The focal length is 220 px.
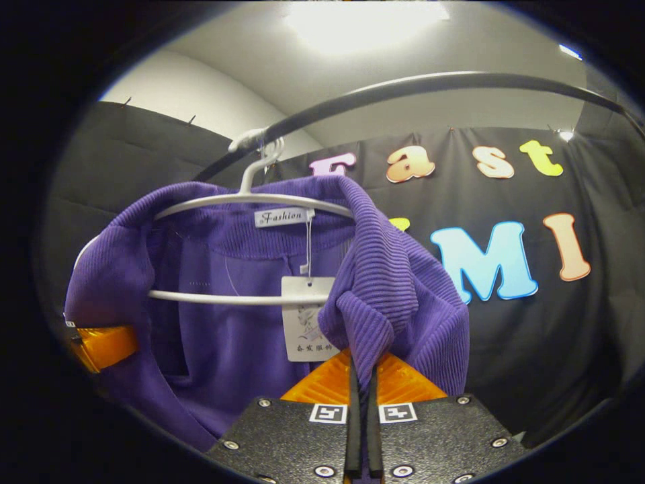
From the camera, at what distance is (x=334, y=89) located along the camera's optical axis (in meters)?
1.770

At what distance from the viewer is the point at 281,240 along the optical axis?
0.640 ft

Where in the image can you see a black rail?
(442, 84)

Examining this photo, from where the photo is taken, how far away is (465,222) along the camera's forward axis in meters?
0.652

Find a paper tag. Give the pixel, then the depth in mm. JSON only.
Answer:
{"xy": [305, 316], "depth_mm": 178}

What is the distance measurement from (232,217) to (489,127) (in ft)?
4.248

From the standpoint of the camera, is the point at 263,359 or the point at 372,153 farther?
the point at 372,153

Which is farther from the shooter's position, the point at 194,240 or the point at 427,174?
the point at 427,174

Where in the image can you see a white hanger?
(247,198)

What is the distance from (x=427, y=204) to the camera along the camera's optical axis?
0.765m

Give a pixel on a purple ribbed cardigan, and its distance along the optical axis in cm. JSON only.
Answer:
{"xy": [228, 335], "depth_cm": 17.3}

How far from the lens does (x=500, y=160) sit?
653 mm

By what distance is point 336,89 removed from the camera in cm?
176.8

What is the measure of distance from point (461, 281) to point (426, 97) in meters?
2.410

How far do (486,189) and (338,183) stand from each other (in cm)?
80.3

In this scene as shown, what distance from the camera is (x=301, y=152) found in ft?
8.773

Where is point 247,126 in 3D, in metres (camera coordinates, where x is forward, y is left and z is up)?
(1.959, 0.893, 1.423)

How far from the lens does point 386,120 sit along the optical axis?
2261 mm

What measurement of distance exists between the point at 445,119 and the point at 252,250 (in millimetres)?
2984

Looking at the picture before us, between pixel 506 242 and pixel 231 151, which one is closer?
pixel 231 151

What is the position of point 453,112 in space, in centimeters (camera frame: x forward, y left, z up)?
(183.1, -149.2, 185.8)
